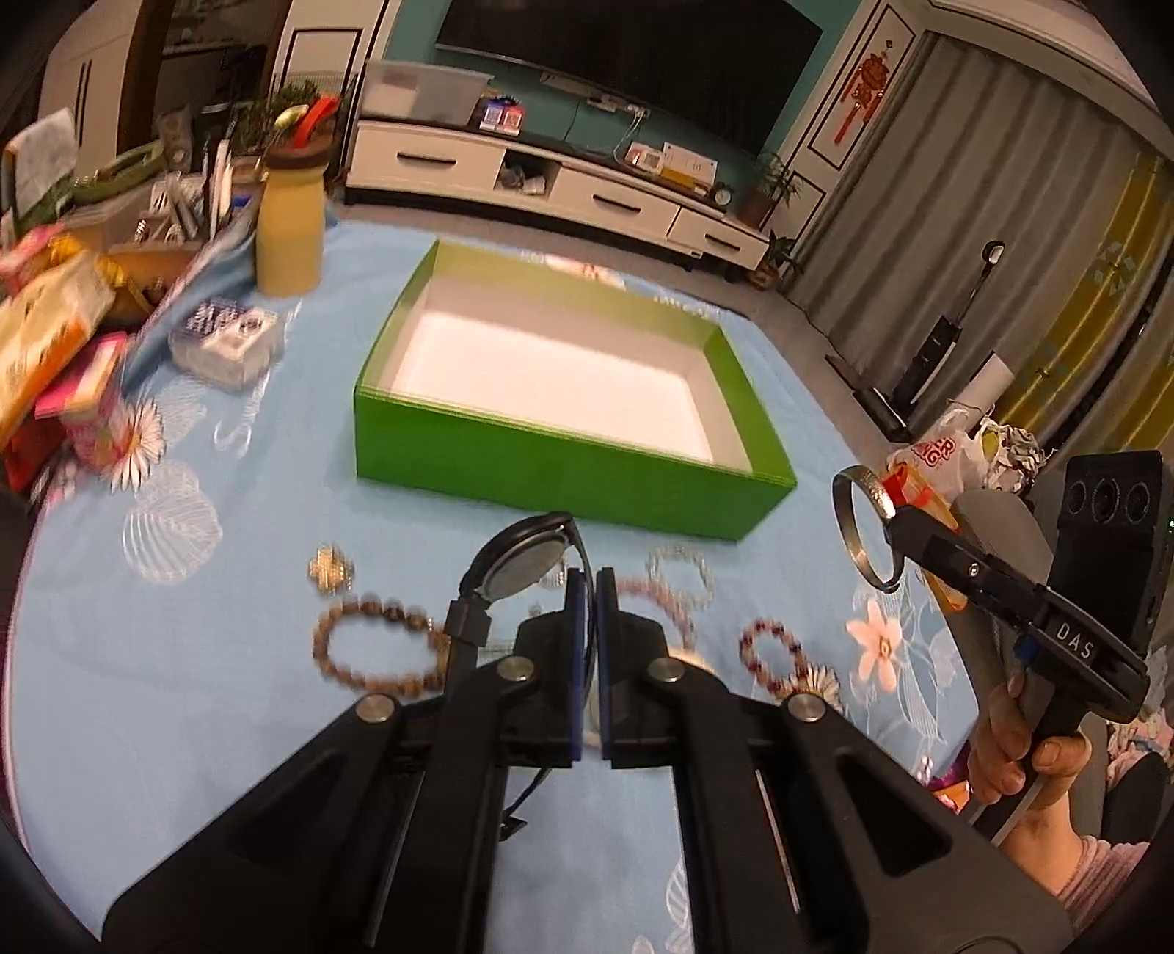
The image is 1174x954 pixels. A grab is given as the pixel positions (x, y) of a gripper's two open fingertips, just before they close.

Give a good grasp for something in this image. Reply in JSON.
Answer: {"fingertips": [[292, 583], [368, 564]]}

